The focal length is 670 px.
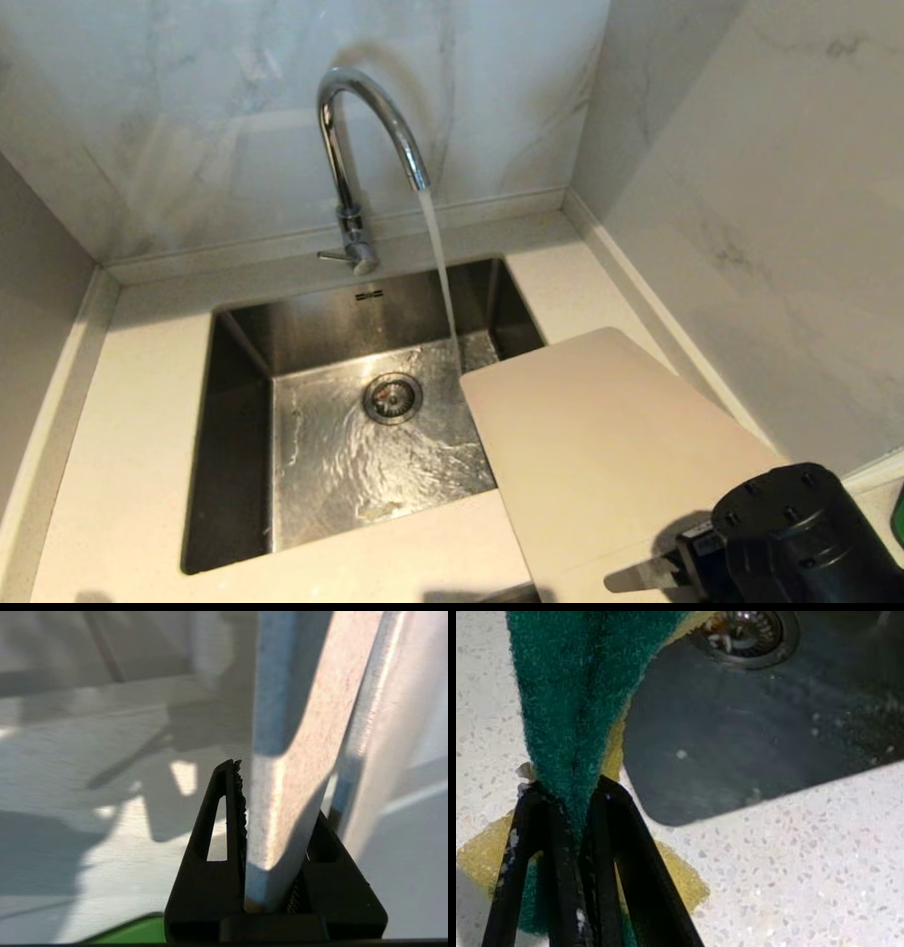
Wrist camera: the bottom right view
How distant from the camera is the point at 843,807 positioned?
1.120 ft

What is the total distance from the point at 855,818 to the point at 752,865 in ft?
0.190

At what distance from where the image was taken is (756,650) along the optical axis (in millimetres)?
652

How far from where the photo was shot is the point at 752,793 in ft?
1.864

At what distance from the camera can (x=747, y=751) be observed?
586 mm

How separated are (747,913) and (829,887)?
0.133 feet

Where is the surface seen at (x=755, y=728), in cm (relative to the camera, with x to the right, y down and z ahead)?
(5.9, -4.1, 60.2)

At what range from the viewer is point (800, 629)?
0.678m

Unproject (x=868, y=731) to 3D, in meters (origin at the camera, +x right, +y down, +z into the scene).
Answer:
(0.155, -0.038, 0.632)

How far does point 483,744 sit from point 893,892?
209 mm

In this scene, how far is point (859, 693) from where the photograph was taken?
652 mm

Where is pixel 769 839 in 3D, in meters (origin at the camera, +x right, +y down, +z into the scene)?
(0.039, 0.028, 0.324)

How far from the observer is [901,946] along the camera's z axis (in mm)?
314

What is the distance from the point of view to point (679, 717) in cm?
59.0

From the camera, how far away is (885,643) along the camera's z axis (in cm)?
69.2

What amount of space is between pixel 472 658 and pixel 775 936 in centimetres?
22.2

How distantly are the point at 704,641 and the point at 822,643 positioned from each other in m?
0.110
